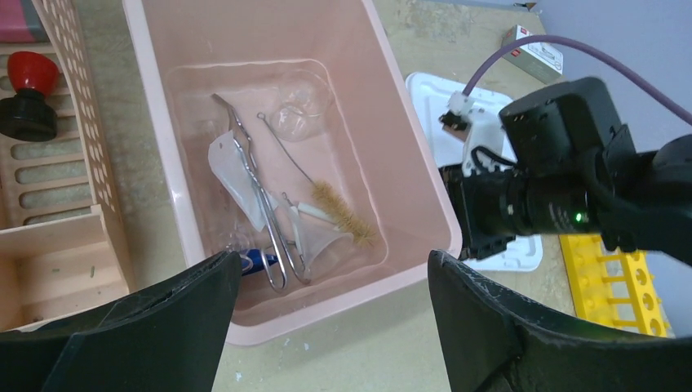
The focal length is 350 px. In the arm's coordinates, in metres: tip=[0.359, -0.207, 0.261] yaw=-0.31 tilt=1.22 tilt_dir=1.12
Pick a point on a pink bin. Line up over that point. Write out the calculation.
Pink bin: at (215, 45)
Spot straight below the gripper: (258, 300)
Error right in the image ≈ -0.074 m
Error up in the image ≈ 0.238 m
Image right, in the arm's axes = (cos(yaw), sin(yaw)) = (cos(-0.31), sin(-0.31)) = (0.952, -0.305)
Image up, in the arm's axes = (-sin(yaw), cos(yaw)) = (0.305, 0.952)
Move = error right × image right + error up × image up = -0.074 × (0.952, -0.305) + 0.238 × (0.305, 0.952) = (0.002, 0.249) m
New position = tip + move = (0.359, -0.207) + (0.002, 0.249) = (0.361, 0.042) m
Distance to move = √(0.002² + 0.249²) = 0.249 m
Lined up already (within 0.02 m)? 0.249 ≥ 0.02, so no
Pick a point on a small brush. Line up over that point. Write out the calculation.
Small brush: at (330, 202)
Spot straight below the gripper: (258, 300)
Error right in the image ≈ 0.065 m
Error up in the image ≈ 0.107 m
Image right, in the arm's axes = (cos(yaw), sin(yaw)) = (cos(-0.31), sin(-0.31)) = (0.952, -0.305)
Image up, in the arm's axes = (-sin(yaw), cos(yaw)) = (0.305, 0.952)
Move = error right × image right + error up × image up = 0.065 × (0.952, -0.305) + 0.107 × (0.305, 0.952) = (0.095, 0.082) m
New position = tip + move = (0.359, -0.207) + (0.095, 0.082) = (0.454, -0.125) m
Distance to move = √(0.095² + 0.082²) = 0.125 m
Lined up already (within 0.02 m)? 0.125 ≥ 0.02, so no
